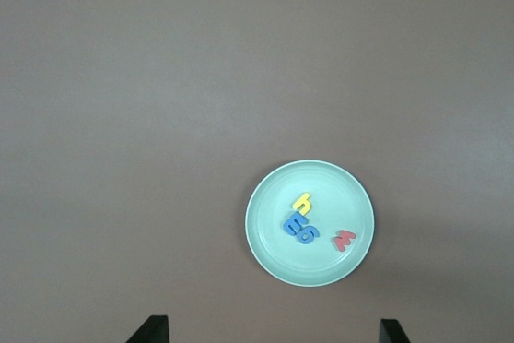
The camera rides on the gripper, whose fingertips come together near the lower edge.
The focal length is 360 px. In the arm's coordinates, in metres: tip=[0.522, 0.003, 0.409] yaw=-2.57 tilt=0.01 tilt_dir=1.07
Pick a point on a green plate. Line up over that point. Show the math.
Green plate: at (341, 202)
Spot straight below the gripper: (293, 216)
Gap right in the image ≈ 0.076 m
Gap up in the image ≈ 0.021 m
Image right, in the arm's axes = (cos(yaw), sin(yaw)) = (cos(-2.57), sin(-2.57)) = (-0.841, -0.541)
Image up, in the arm's axes = (-sin(yaw), cos(yaw)) = (0.541, -0.841)
Move = gap right * image right + gap up * image up = 0.076 * (-0.841, -0.541) + 0.021 * (0.541, -0.841) = (-0.053, -0.059) m
Goal = tip + move = (0.522, 0.003) + (-0.053, -0.059) = (0.469, -0.056) m
Distance to move = sqrt((-0.053)^2 + (-0.059)^2) = 0.079 m
Lined up to begin with (within 0.02 m)? 0.079 >= 0.02, so no
